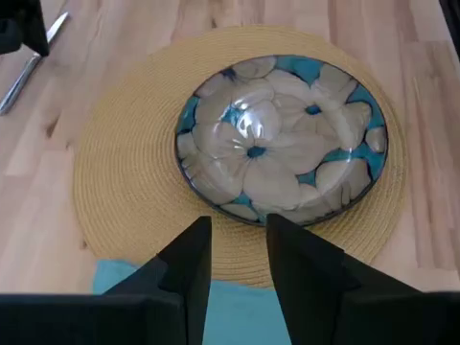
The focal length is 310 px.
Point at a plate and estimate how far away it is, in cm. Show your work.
Location: (281, 142)
Opposite edges: (174, 140), (387, 140)
Span in pixels = 387 - 174 = 213 px
Actual span ≈ 21.3 cm
Distance from the camera = focal length × actual span / span in pixels = 310 × 21.3 / 213 = 31.0 cm
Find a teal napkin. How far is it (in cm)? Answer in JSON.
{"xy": [244, 321], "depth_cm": 25.1}
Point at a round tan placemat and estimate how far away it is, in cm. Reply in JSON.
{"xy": [138, 205], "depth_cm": 33.5}
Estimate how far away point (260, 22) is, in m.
0.45
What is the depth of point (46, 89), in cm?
45.0
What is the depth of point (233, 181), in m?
0.32
